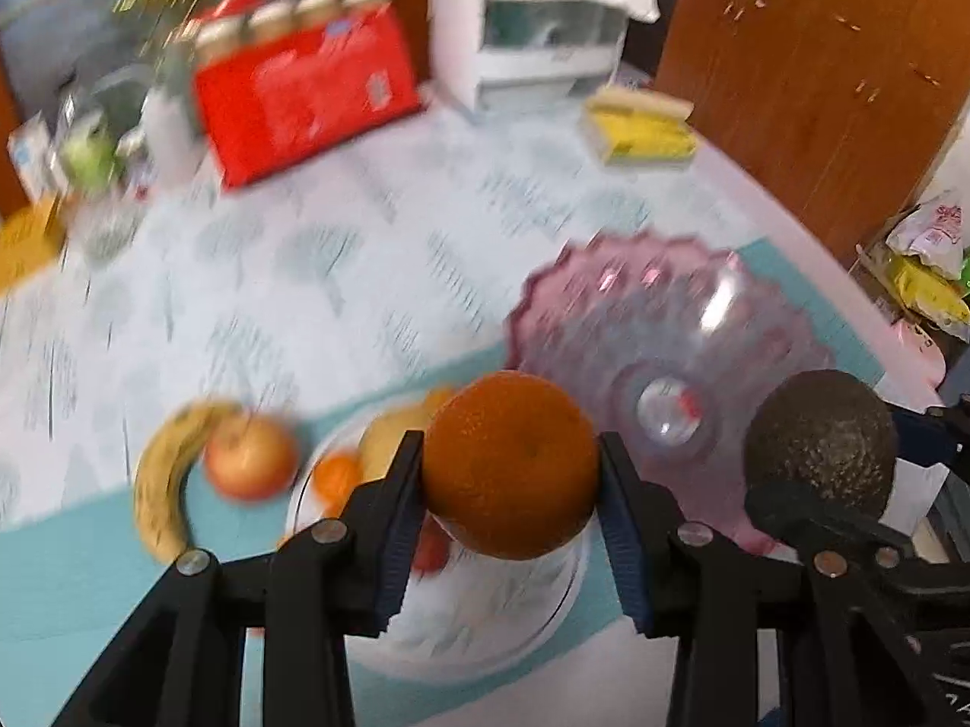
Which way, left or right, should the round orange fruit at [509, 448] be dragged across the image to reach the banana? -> Left.
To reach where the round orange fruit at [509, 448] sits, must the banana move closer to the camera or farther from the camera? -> Closer.
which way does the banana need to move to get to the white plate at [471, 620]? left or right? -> Right.
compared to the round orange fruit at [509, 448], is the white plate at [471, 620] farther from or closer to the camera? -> Farther.
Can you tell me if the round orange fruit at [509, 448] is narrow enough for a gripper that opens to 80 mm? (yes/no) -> Yes.
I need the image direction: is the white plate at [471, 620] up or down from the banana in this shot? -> Down.
